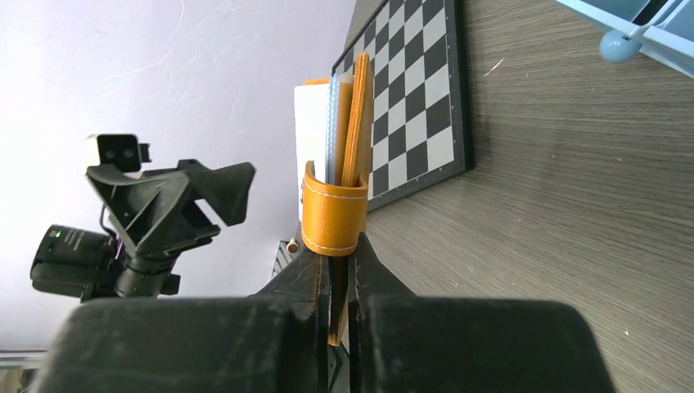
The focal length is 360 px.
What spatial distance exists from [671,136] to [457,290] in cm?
18.9

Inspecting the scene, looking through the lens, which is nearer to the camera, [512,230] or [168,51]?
[512,230]

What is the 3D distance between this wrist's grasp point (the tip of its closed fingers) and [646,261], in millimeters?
176

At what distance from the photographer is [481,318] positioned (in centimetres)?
3.3

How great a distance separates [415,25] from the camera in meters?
0.422

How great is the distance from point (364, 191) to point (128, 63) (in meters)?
0.695

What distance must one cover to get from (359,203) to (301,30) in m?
0.708

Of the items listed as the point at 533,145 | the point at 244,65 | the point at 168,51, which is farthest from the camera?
the point at 244,65

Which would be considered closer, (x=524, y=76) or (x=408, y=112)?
(x=524, y=76)

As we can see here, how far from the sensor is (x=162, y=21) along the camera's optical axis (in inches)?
24.68

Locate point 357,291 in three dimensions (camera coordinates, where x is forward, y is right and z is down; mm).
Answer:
(82, 2, 22)

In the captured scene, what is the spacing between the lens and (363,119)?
109 millimetres

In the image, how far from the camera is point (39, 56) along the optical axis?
57.8 cm

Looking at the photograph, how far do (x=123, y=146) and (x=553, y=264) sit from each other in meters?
0.415

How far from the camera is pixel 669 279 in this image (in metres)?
0.186

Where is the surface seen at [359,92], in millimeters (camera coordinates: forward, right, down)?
(107, 3, -32)

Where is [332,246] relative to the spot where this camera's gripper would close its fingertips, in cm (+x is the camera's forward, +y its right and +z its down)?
(-4.2, -0.2, -0.2)

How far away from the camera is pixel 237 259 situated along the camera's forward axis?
2.646 ft

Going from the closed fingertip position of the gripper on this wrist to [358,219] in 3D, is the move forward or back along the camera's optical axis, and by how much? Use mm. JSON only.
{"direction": "back", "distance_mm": 40}

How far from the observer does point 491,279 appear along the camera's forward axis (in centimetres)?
28.7

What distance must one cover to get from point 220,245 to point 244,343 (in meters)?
0.807

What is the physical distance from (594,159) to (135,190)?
0.351 m

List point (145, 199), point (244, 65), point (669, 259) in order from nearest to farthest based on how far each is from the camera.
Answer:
point (669, 259) < point (145, 199) < point (244, 65)

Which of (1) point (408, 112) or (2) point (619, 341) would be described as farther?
(1) point (408, 112)

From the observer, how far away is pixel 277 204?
80.2cm

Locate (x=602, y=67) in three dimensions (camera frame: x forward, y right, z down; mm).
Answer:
(236, 171, -88)

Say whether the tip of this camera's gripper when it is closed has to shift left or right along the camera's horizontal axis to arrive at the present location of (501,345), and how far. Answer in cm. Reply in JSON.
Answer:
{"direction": "right", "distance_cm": 1.7}
